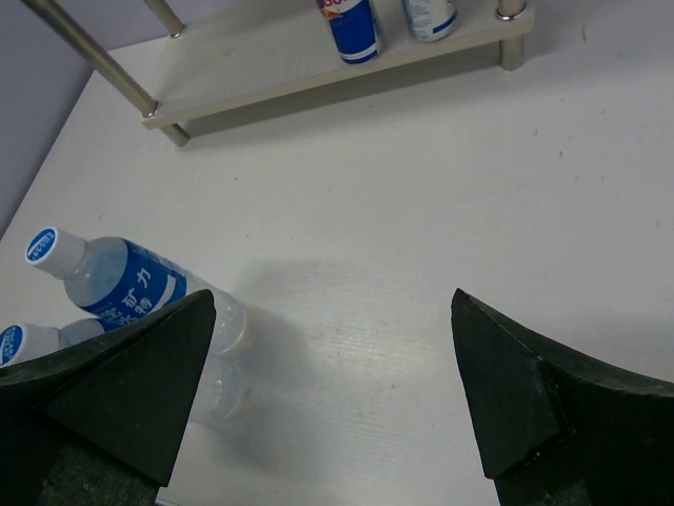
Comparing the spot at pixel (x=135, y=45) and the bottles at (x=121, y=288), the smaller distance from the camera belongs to the bottles at (x=121, y=288).
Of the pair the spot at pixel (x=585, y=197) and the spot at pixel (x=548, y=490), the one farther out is the spot at pixel (x=585, y=197).
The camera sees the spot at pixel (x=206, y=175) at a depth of 22.0 in.
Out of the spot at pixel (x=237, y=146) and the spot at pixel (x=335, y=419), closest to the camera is the spot at pixel (x=335, y=419).
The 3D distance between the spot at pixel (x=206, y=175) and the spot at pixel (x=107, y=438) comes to 20.2 in.
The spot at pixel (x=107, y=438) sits 3.4 in from the camera.
